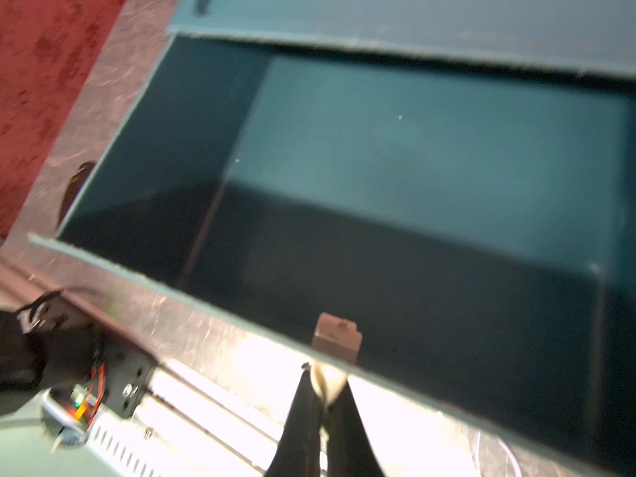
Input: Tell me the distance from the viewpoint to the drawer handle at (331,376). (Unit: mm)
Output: 73 mm
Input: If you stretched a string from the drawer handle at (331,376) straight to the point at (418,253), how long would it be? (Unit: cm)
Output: 6.9 cm
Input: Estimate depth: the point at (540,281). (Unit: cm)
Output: 10.9 cm
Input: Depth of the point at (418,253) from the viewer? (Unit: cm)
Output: 12.0 cm
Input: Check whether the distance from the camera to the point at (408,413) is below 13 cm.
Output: No
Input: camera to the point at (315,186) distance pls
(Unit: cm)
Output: 13.2 cm
